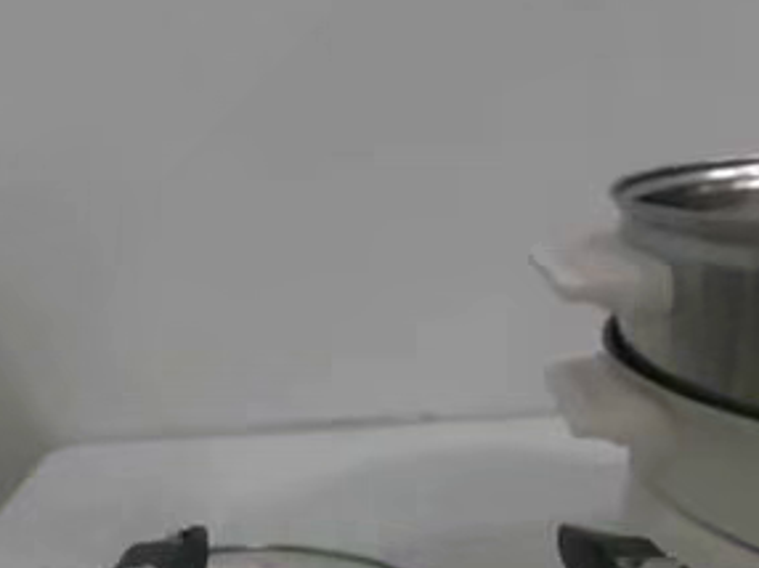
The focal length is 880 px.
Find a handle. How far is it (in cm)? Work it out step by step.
Position in the image: (593, 269)
Edge pixels: (542, 274), (670, 274)
Size in pixels = 670 − 542 = 128 px
Physical size ≈ 5.2 cm
Depth = focal length × physical size / size in pixels = 880 × 5.2 / 128 = 35.8 cm
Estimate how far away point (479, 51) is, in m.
0.654
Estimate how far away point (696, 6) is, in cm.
64.4
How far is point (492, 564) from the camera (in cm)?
51.0
